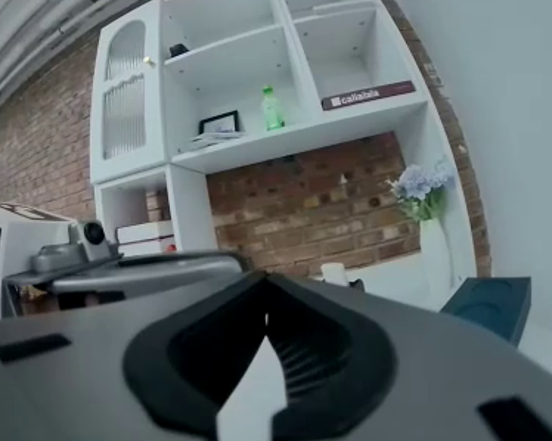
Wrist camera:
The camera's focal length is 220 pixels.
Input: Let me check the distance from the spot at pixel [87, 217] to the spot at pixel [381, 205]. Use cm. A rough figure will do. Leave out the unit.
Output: 137
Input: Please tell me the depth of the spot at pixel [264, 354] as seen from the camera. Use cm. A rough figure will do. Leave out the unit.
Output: 52
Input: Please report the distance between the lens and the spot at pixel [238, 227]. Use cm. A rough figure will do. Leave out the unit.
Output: 85
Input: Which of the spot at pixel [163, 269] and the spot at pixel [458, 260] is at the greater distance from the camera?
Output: spot at pixel [458, 260]
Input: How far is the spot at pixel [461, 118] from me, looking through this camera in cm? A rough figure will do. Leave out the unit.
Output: 67
